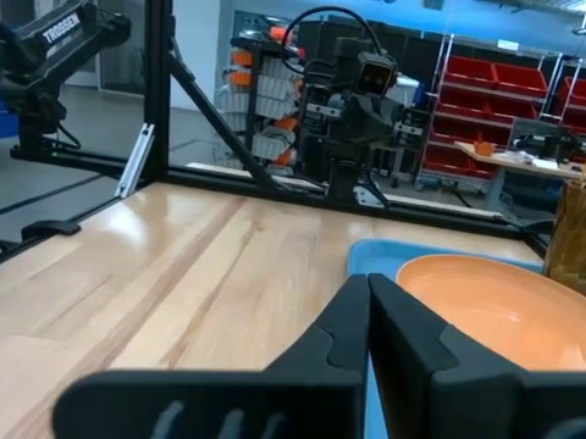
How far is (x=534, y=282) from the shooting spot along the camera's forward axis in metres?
0.47

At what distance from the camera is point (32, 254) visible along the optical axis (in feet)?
1.50

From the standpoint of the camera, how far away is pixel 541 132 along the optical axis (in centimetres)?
237.8

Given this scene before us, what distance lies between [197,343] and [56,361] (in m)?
0.10

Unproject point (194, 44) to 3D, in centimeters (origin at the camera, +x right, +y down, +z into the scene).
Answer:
(-113.4, -203.8, 471.4)

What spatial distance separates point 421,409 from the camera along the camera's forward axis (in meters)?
0.06

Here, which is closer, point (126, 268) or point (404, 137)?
point (126, 268)

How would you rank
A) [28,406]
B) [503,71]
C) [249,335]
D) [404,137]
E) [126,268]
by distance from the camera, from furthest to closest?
[503,71], [404,137], [126,268], [249,335], [28,406]

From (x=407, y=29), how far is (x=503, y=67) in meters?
0.97

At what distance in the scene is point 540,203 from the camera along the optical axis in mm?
2860

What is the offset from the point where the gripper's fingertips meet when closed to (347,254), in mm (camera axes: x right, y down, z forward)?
(57, 30, 446)

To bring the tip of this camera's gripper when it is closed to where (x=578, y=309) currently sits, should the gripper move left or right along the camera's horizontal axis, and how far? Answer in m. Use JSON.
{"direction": "right", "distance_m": 0.306}

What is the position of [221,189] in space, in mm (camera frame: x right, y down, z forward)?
(-129, -55, 741)

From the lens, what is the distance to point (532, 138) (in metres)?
2.33

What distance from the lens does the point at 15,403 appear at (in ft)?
0.90

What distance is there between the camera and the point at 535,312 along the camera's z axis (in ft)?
1.44

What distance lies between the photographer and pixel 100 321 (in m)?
0.36

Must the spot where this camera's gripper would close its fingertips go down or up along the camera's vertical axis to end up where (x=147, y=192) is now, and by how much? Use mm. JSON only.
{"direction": "up", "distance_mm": 65}

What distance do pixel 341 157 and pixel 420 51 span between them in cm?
343.5

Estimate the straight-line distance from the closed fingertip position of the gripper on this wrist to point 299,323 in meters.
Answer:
0.30

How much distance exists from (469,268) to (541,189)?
9.613ft

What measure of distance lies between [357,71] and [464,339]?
0.52m

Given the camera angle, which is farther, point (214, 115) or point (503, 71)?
point (503, 71)

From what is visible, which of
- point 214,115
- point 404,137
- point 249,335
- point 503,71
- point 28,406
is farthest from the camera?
point 503,71

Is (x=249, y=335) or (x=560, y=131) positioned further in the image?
(x=560, y=131)

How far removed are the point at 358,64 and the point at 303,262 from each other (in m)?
0.28

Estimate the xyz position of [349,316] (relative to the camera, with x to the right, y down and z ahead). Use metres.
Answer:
(0.011, 0.019, 0.076)
